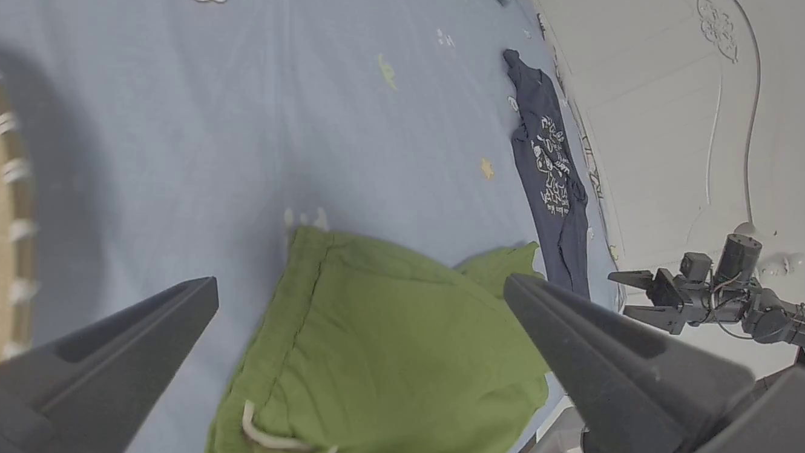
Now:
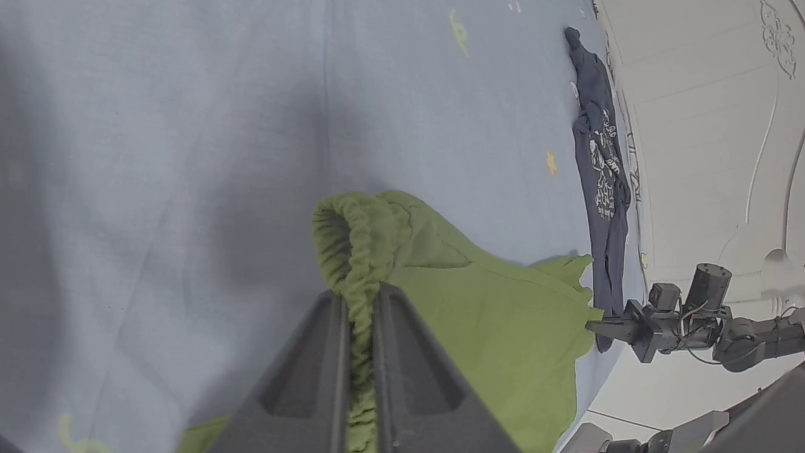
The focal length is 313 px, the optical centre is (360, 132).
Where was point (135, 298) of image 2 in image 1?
[156, 262]
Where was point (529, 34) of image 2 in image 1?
[461, 62]
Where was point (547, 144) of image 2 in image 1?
[481, 153]
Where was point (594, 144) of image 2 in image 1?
[538, 149]
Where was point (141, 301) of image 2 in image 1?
[160, 264]
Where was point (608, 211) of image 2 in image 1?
[561, 208]
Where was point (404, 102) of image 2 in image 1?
[339, 128]
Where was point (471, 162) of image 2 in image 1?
[400, 169]
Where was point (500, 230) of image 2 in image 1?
[433, 223]
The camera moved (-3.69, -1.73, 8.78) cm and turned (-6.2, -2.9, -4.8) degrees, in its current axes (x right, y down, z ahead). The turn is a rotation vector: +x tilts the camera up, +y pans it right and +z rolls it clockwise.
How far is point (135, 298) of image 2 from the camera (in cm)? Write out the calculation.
In image 1: (156, 262)
Lens distortion: too large to triangulate
Estimated depth ≈ 11.3 cm
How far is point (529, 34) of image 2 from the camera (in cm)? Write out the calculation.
In image 1: (461, 62)
Lens distortion: too large to triangulate
Estimated depth ≈ 43.5 cm
